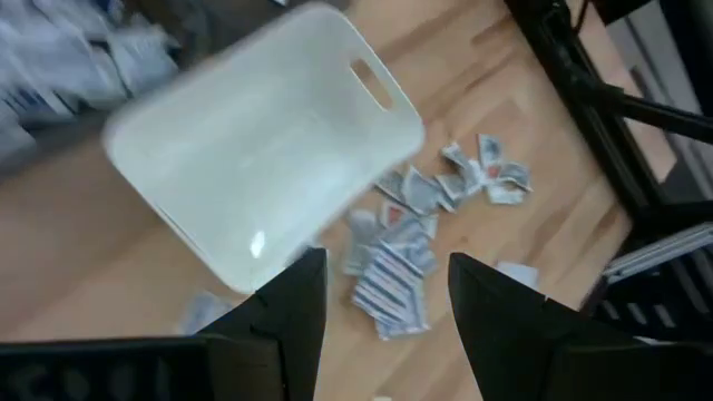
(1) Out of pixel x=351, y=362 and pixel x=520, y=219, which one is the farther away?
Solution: pixel x=520, y=219
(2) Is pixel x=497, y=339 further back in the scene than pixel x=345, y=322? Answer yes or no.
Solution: no
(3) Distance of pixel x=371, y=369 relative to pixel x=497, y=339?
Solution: approximately 0.288 m
